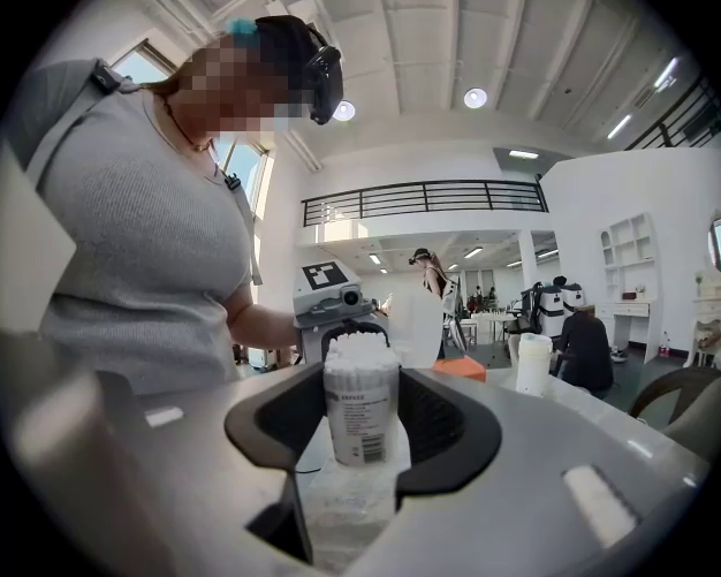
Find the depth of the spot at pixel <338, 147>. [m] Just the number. 4.037
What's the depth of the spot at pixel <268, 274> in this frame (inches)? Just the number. 127.3
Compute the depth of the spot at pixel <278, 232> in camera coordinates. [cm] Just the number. 343.9
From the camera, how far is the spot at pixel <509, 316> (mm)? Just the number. 2258
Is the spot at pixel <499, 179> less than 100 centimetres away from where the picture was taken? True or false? false
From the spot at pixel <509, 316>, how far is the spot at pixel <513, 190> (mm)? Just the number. 3201
